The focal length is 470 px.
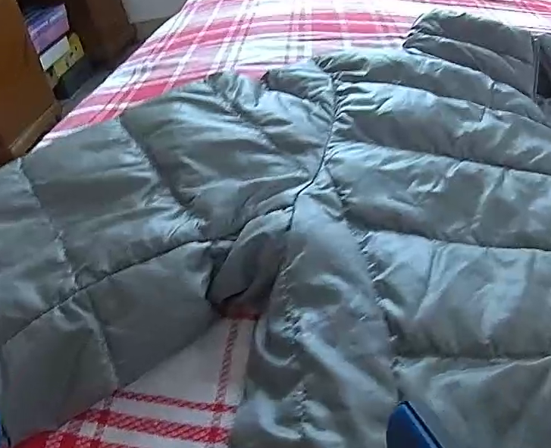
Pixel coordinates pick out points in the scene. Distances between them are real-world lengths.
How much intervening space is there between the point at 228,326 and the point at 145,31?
2.405 metres

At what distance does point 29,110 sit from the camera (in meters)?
1.506

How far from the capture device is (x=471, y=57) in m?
0.356

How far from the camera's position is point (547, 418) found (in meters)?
0.130

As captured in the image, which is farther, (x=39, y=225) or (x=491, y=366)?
(x=39, y=225)

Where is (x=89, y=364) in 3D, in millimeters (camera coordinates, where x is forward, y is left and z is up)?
(168, 73, -55)

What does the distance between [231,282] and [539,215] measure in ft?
0.499

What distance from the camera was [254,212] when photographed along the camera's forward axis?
0.205 meters

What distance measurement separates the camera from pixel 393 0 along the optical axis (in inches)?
23.91

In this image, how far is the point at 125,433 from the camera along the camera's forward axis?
0.161m

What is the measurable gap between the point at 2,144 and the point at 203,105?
57.56 inches

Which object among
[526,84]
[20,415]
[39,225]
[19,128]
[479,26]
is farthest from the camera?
[19,128]

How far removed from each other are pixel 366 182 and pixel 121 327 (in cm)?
12.8

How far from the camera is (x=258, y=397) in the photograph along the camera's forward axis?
0.152 meters

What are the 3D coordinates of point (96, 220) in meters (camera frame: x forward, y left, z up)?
(0.210, 0.084, 0.002)

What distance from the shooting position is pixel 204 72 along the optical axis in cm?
46.3

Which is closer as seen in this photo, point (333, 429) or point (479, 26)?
point (333, 429)

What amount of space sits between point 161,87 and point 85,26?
1.811 m

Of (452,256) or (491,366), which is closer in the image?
(491,366)

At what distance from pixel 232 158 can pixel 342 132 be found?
0.210 ft

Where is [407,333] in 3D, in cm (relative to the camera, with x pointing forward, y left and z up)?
(15.8, -4.7, -3.7)

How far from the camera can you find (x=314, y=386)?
5.56 inches

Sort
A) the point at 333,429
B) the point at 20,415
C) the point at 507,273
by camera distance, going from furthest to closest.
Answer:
1. the point at 507,273
2. the point at 20,415
3. the point at 333,429
